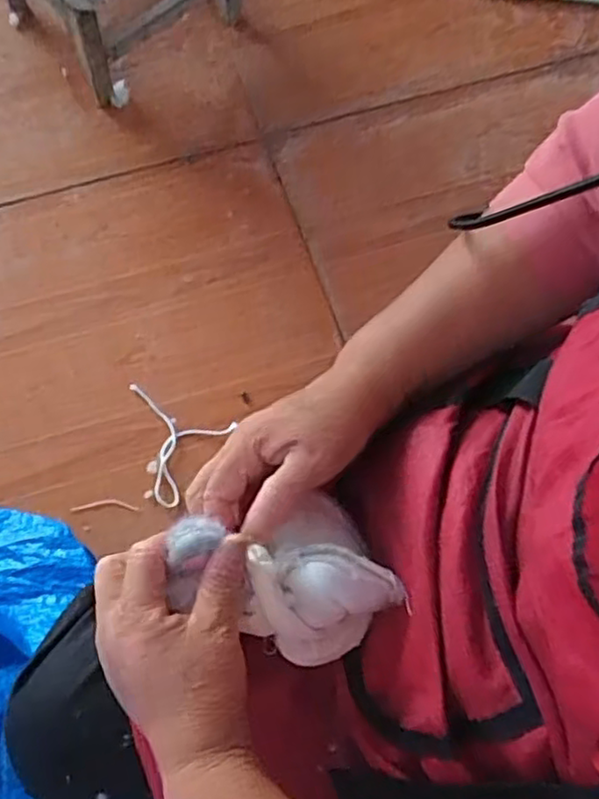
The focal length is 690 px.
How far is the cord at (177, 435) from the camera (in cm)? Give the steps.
Endpoints: (129, 387), (234, 428)
True size ~ 14.4 cm
Apparent size = sqrt((234 - 129)**2 + (428 - 387)**2) = 113 px
Depth = focal length * true size / apparent size = 690 * 14.4 / 113 = 87.9 cm
